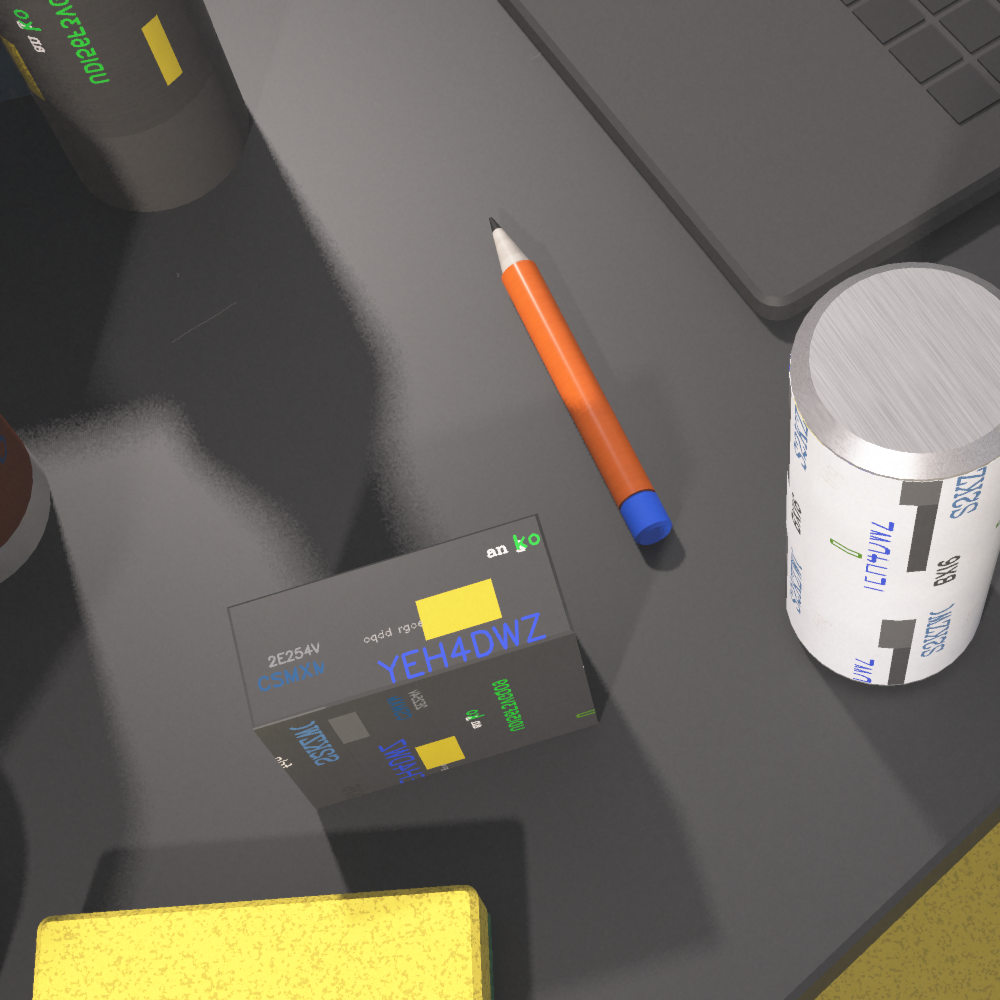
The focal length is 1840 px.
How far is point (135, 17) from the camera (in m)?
0.524
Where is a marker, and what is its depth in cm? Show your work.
Position in the image: (581, 393)
Edge pixels: (557, 387), (591, 370)
Size in pixels = √((591 − 557)² + (387 − 370)²) = 38 px
Real size ≈ 1.1 cm
Distance = focal length × real size ÷ size in pixels = 1840 × 1.1 ÷ 38 = 53.3 cm
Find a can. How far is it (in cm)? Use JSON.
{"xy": [894, 470], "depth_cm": 38.1}
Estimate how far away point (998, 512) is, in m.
0.414
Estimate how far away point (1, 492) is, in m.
0.523
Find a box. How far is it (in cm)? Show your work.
Position in the image: (413, 663)
Edge pixels: (250, 714), (569, 618)
Size in pixels = √((569 − 250)² + (714 − 618)²) = 333 px
Real size ≈ 8.0 cm
Distance = focal length × real size ÷ size in pixels = 1840 × 8.0 ÷ 333 = 44.2 cm
